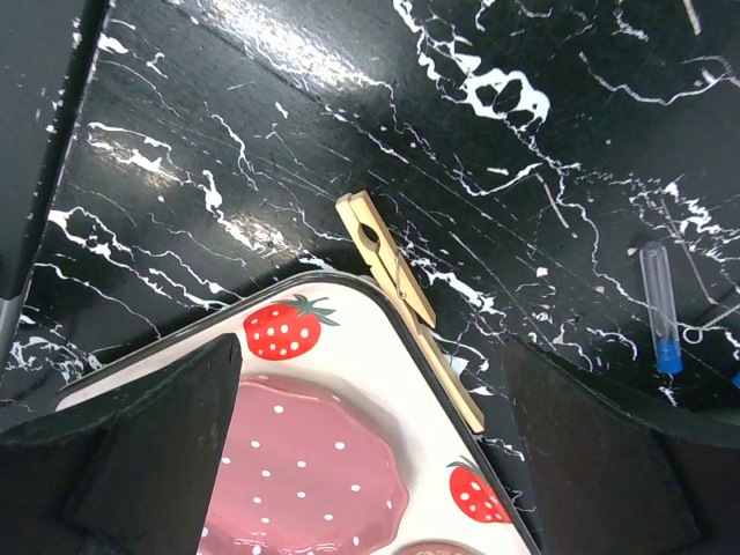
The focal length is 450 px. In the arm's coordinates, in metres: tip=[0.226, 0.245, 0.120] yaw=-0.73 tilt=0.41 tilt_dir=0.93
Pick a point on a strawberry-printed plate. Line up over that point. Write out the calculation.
Strawberry-printed plate: at (327, 330)
Where the gripper would land: (378, 234)
Error right in the picture ≈ -0.032 m
Error up in the picture ≈ -0.066 m
Picture right, in the arm's axes = (cos(yaw), sin(yaw)) = (cos(-0.73), sin(-0.73)) = (0.745, -0.667)
Picture up, in the arm's axes = (-sin(yaw), cos(yaw)) = (0.667, 0.745)
Move = error right × picture right + error up × picture up = -0.032 × (0.745, -0.667) + (-0.066) × (0.667, 0.745) = (-0.068, -0.028) m
Target = tip + move = (0.226, 0.245) + (-0.068, -0.028) = (0.158, 0.217) m
Length of the move = √((-0.068)² + (-0.028)²) = 0.074 m
Lined up before the move (within 0.02 m)? 0.074 ≥ 0.02, so no
